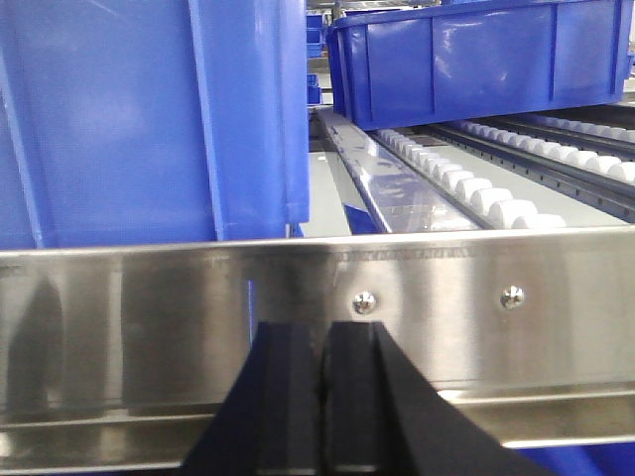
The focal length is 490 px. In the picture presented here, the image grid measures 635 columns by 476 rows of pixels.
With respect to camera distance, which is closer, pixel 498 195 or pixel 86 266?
pixel 86 266

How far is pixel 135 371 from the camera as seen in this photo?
0.198m

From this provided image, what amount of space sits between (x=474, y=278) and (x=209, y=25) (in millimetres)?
136

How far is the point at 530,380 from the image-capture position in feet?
0.677

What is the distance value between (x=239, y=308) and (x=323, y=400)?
0.111 metres

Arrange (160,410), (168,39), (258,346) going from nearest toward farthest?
(258,346)
(168,39)
(160,410)

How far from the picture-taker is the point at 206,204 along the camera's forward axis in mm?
195

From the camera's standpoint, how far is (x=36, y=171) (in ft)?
0.614

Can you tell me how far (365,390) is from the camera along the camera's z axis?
3.46 inches

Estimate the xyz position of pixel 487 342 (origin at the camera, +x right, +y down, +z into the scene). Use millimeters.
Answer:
(69, 49, 201)

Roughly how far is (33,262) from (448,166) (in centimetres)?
34.6

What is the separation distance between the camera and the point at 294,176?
8.28 inches

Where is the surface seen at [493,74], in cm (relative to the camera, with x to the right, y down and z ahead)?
(27.3, -22.7, 76.8)

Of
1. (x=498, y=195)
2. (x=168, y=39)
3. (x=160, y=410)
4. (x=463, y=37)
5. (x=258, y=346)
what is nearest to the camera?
(x=258, y=346)

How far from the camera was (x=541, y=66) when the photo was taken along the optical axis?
2.514 feet

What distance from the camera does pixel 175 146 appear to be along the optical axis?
0.187 metres

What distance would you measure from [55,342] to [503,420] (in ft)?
0.593

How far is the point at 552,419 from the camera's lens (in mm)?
201

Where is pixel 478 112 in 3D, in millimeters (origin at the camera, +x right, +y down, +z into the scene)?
(258, -174, 791)

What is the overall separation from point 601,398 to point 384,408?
170mm

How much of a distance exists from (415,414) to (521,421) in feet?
0.495

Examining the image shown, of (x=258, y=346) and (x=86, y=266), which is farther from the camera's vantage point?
(x=86, y=266)
